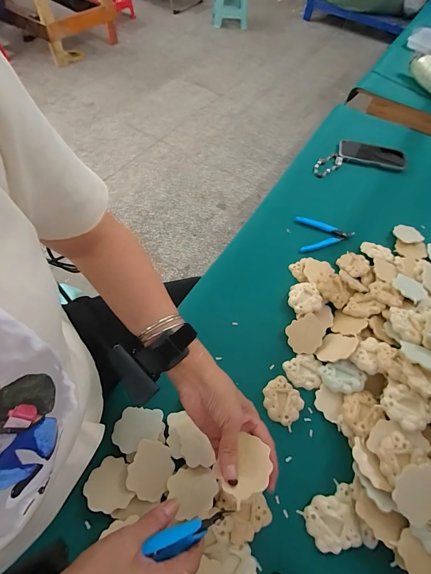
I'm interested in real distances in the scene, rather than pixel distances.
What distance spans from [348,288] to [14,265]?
50.8 cm

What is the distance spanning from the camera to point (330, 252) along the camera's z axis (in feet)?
1.952

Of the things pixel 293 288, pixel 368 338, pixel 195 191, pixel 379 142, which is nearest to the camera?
pixel 368 338

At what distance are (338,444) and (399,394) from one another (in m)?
0.110

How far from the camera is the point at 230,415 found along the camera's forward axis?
0.987 feet

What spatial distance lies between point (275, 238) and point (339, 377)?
0.295 meters

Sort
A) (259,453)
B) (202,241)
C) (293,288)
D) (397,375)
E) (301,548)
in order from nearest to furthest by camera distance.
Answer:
(259,453) < (301,548) < (397,375) < (293,288) < (202,241)

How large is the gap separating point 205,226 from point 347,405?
127.6 cm

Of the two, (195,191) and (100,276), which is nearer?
(100,276)

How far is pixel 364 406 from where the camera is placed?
421 mm

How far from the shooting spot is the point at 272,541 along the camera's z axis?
35.3 cm

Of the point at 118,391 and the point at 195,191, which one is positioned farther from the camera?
the point at 195,191

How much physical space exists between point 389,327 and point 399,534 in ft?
0.873

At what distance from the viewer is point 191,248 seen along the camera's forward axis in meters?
1.499

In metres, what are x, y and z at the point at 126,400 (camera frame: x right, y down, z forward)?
(-0.127, 0.163, 0.420)

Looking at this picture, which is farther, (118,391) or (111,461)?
(118,391)

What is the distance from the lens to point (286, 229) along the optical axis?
62.1cm

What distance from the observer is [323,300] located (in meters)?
0.518

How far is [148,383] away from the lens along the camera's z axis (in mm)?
328

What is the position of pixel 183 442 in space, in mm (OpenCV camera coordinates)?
(-42, 207, 389)

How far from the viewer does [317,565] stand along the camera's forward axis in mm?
345

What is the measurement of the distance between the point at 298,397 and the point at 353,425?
80 millimetres

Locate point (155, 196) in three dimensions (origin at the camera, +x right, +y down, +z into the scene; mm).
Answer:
(-341, -513, 1665)
